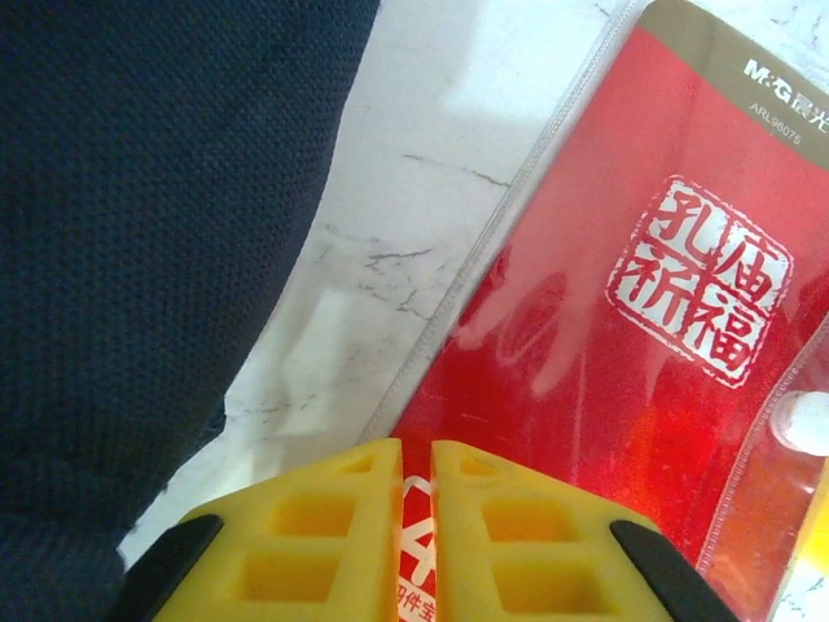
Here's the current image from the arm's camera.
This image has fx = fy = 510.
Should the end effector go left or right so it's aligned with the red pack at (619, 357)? Right
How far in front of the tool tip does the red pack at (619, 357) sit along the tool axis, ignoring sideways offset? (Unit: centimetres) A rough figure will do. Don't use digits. Three centimetres
